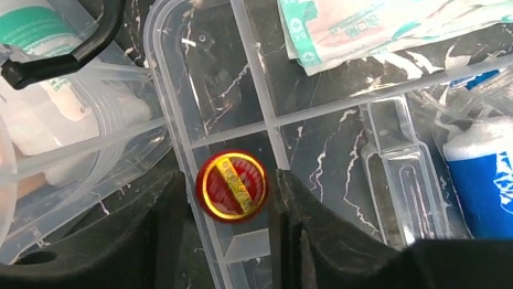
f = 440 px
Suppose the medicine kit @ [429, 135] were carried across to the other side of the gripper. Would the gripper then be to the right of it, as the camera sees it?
yes
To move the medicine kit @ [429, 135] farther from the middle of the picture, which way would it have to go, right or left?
right
